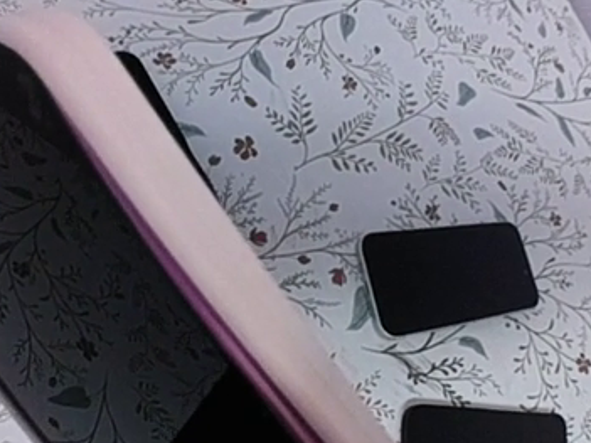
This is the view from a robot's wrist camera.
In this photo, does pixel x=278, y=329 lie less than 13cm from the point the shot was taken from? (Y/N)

Y

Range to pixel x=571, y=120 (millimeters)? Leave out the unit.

530

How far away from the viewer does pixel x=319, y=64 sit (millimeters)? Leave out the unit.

415

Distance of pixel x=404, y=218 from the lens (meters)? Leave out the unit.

0.394

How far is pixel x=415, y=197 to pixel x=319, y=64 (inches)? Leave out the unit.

4.8

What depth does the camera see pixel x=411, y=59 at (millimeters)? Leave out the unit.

460

